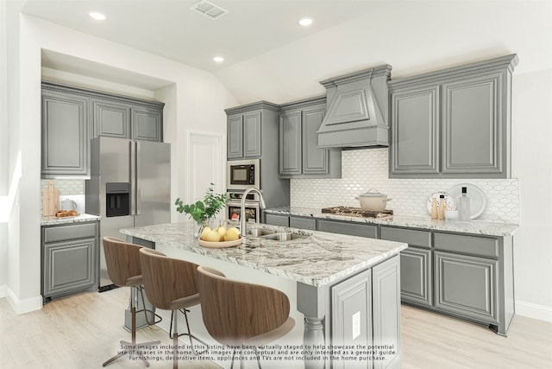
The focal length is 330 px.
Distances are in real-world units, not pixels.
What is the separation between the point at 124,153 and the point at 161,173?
613 mm

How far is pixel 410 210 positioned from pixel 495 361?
6.16 ft

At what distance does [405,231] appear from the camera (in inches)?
134

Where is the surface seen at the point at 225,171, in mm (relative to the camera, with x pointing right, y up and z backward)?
(-866, 222, -5621)

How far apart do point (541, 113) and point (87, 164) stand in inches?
204

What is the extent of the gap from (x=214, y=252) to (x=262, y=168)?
2959mm

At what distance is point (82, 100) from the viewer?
4234mm

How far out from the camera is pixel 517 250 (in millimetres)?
3332

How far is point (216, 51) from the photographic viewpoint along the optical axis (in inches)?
178

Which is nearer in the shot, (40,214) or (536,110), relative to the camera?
(536,110)

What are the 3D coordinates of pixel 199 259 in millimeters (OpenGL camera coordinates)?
(-603, -593, -2586)

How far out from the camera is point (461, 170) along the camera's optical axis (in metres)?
3.34

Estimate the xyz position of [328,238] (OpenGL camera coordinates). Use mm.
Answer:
(394, -410, -2473)

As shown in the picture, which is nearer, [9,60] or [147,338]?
[147,338]

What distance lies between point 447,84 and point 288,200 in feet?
9.37

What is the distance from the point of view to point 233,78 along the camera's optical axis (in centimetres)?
531

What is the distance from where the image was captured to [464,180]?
363 centimetres

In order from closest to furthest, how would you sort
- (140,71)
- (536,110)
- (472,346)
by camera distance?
(472,346) < (536,110) < (140,71)

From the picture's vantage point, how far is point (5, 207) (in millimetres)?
3934

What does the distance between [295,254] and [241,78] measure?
12.9 feet

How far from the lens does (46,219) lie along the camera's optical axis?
370 cm

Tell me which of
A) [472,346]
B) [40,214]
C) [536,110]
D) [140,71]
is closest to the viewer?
[472,346]

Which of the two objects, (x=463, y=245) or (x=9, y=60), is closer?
(x=463, y=245)
